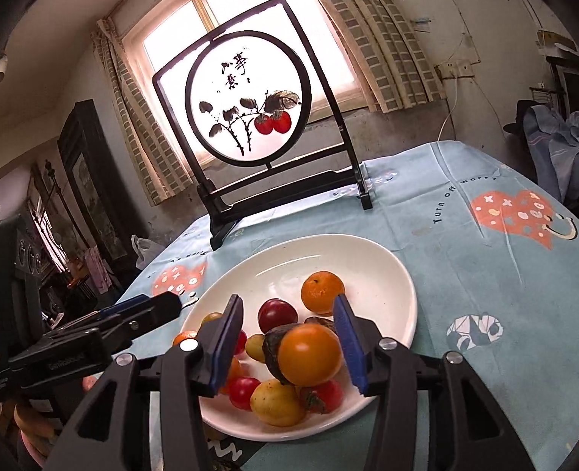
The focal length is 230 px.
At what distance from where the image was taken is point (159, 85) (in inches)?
15.93

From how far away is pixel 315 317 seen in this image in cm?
18.8

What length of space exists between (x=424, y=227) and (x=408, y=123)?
2.782 ft

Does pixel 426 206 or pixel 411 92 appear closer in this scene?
pixel 426 206

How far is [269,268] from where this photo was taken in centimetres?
32.2

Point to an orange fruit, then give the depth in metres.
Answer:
(309, 353), 0.115 metres

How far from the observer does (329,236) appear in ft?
0.992

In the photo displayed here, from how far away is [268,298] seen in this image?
11.30 inches

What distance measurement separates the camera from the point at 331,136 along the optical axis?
38.79 inches

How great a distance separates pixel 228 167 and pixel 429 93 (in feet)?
3.347

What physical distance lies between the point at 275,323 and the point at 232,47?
19.06 inches

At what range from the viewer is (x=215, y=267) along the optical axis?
419 mm

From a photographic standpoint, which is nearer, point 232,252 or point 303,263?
point 303,263

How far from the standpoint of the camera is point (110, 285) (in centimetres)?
155.8

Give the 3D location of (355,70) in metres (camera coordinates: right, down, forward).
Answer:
(0.254, -0.644, 0.717)

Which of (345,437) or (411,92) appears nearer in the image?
(345,437)

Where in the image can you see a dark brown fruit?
[273,345]

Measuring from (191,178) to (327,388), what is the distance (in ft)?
4.372

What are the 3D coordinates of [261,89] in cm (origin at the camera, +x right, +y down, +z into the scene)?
(-5.4, -27.9, 38.3)
